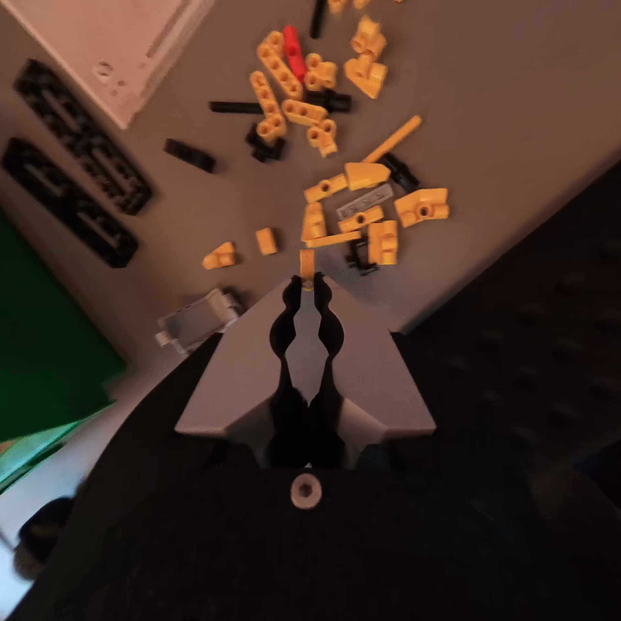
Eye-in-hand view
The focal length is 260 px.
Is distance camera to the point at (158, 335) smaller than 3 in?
no

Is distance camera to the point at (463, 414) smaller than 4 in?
yes

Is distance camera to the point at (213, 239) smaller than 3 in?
no

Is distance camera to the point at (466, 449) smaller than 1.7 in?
no

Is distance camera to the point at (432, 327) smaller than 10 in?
yes

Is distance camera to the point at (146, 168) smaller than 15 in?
yes

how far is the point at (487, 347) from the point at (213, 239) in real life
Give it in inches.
6.7 in

